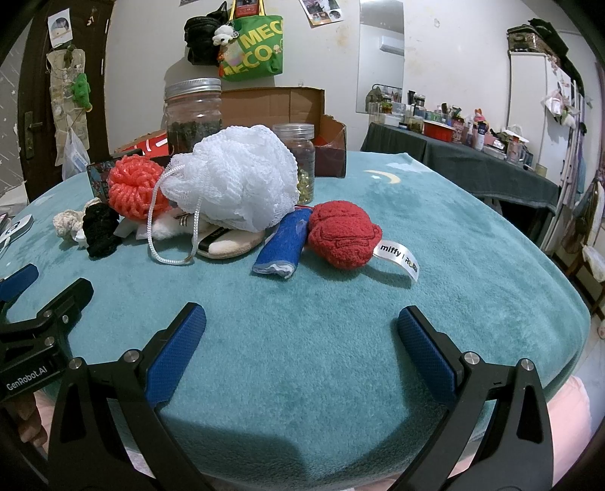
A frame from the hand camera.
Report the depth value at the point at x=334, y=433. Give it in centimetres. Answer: 6.2
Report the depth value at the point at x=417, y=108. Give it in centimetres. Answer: 97.9
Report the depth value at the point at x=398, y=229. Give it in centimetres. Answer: 18.9
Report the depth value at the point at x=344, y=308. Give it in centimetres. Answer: 11.6
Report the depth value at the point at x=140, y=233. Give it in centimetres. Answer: 15.5
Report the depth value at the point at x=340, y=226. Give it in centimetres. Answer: 13.2
